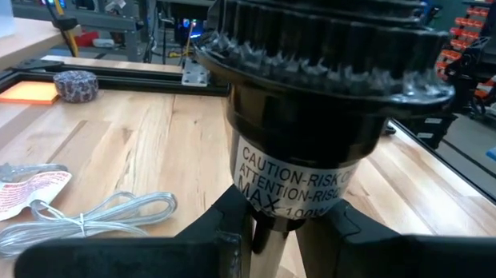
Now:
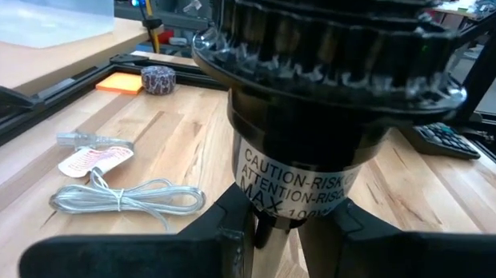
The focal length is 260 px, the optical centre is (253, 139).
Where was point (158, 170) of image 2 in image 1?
[84, 185]
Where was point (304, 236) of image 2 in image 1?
on the gripper
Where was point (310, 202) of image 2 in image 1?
on the gripper
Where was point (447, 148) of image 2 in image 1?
hidden
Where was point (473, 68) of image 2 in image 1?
hidden
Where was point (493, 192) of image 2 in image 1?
[407, 160]
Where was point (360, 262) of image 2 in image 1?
on the gripper
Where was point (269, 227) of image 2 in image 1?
on the gripper
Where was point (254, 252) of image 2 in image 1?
on the gripper
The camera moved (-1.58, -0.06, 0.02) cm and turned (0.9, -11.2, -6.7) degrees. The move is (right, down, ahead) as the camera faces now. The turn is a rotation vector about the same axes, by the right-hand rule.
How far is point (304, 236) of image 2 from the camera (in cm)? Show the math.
Match in image 1: it moves with the camera, so can't triangulate
Depth ≈ 8.5 cm
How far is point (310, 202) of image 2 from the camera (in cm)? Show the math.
Match in image 1: it moves with the camera, so can't triangulate
Depth ≈ 6.5 cm
